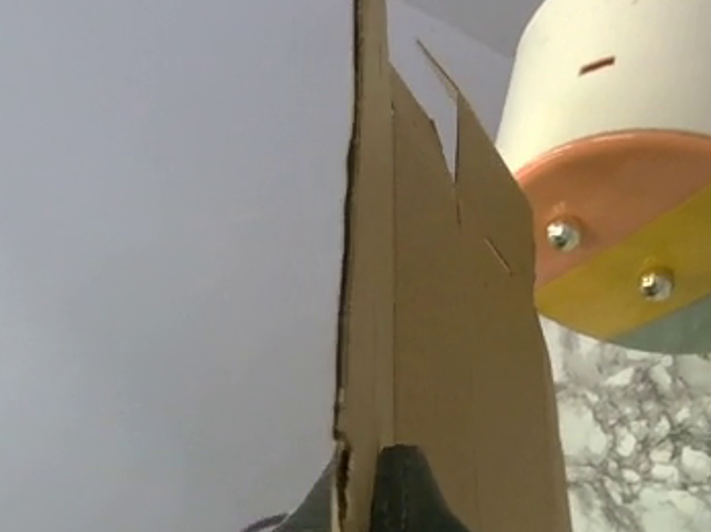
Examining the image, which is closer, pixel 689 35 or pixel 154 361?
pixel 689 35

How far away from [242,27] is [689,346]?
604 mm

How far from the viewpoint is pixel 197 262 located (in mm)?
926

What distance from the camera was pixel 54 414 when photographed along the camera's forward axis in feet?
2.857

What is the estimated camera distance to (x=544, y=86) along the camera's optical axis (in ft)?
1.665

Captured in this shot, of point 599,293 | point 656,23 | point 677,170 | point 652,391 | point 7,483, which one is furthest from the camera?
point 7,483

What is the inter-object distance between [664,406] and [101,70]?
2.174 ft

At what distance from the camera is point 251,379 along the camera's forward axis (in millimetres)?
942

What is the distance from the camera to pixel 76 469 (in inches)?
34.99

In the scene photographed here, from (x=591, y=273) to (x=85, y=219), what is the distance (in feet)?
1.855

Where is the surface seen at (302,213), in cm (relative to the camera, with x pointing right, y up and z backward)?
(-6.0, 5.9, -95.4)

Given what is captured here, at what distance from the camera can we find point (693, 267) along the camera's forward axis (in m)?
0.494

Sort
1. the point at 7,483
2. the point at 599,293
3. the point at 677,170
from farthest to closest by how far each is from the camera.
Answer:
the point at 7,483
the point at 599,293
the point at 677,170

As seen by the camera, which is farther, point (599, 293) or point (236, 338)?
point (236, 338)

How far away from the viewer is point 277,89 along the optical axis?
37.17 inches

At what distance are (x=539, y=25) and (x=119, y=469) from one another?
2.140 feet

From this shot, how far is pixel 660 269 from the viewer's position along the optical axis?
1.650ft

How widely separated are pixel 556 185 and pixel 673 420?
0.282 m

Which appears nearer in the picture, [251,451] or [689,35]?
[689,35]

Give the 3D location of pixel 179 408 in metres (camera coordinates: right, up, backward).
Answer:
(-0.200, -0.163, -0.923)

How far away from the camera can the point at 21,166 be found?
0.851 m

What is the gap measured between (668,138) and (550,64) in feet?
0.387

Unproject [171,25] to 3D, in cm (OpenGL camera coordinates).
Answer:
(-19.6, 25.6, -91.4)
